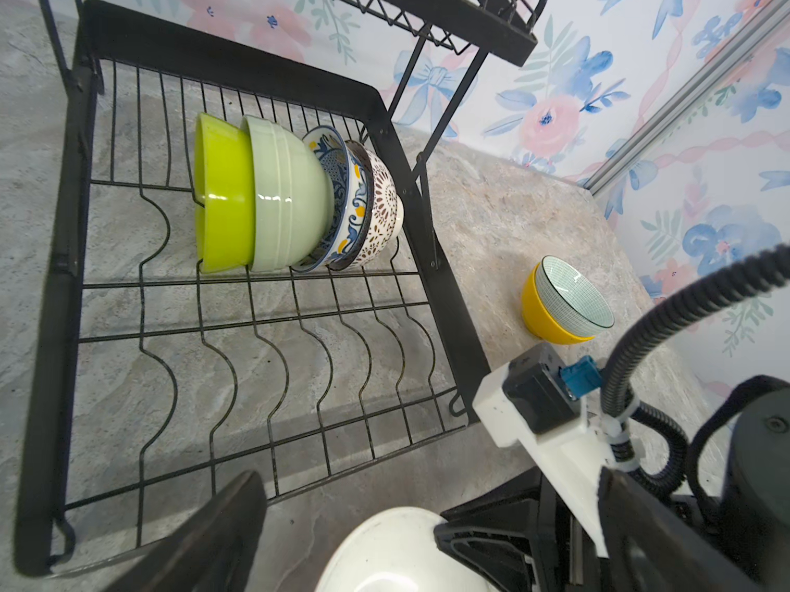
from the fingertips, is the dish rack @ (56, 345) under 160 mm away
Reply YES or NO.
NO.
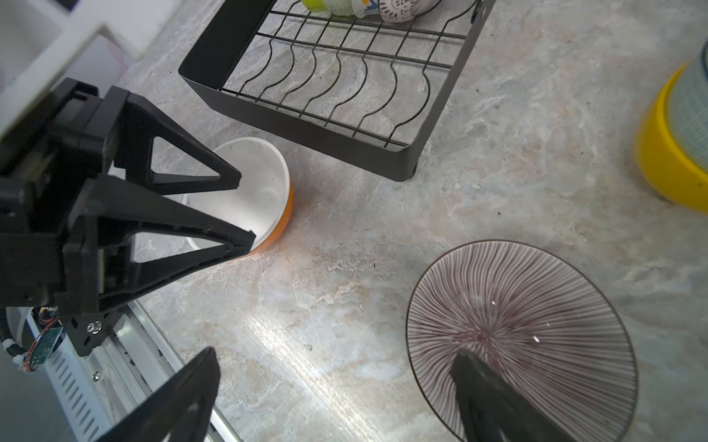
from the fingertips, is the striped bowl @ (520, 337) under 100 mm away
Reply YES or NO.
NO.
